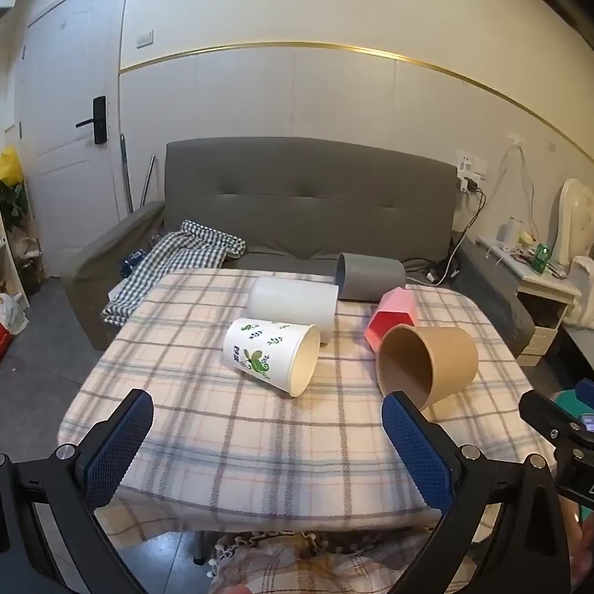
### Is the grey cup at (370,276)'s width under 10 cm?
Yes.

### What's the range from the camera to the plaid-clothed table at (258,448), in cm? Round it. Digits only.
22

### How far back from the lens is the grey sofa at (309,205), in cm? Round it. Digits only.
94

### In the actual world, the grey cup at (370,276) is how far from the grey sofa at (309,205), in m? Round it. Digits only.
0.65

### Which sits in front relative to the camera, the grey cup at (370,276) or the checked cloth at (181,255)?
grey cup

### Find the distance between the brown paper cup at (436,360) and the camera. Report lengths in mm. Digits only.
202

